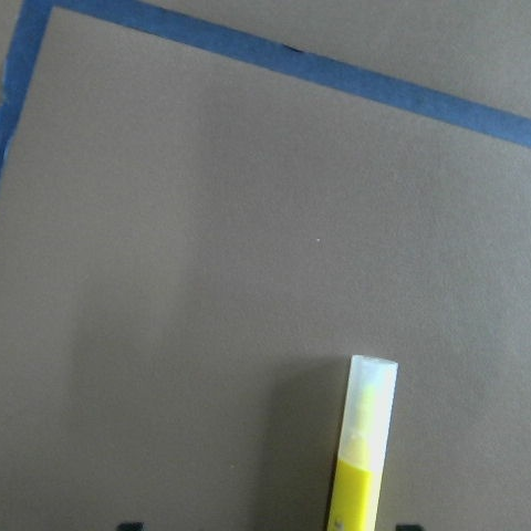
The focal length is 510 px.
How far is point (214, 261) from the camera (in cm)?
18.0
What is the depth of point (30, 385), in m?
0.175
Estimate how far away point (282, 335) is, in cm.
18.2
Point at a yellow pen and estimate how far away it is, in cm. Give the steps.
Position in the image: (373, 375)
Edges: (340, 442), (385, 449)
Size in pixels = √((385 - 340)² + (449 - 442)²) = 46 px
True size ≈ 1.5 cm
Distance from the camera = focal length × true size / size in pixels = 510 × 1.5 / 46 = 16.6 cm
